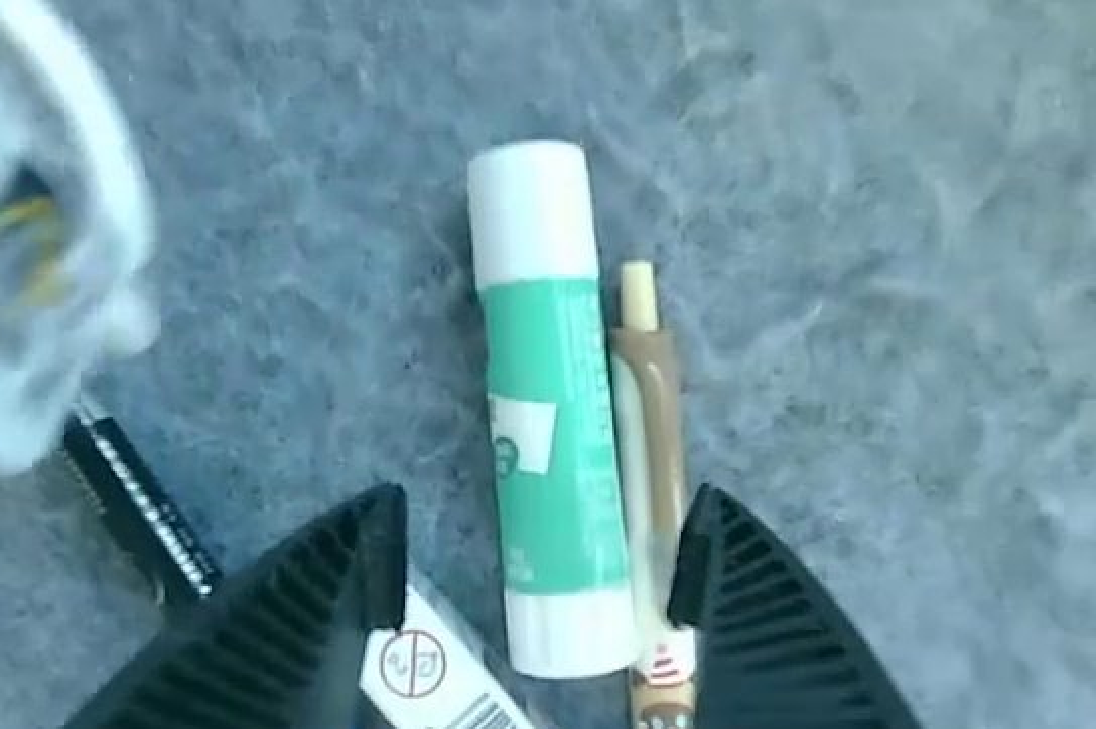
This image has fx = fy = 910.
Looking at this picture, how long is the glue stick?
3 inches

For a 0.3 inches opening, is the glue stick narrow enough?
nope

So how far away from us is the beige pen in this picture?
6 inches

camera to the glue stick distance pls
6 inches

